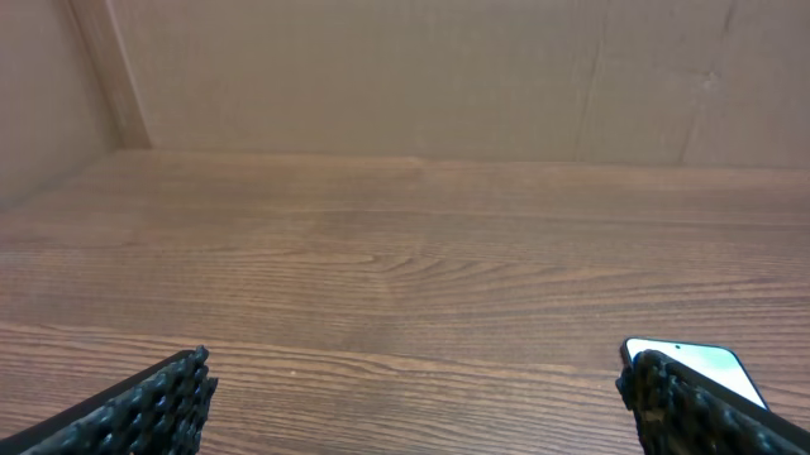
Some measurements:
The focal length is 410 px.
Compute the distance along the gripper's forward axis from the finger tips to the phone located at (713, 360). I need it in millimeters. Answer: 145 mm
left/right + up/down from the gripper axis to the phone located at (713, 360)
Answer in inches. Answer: right 8.5 in / down 5.4 in
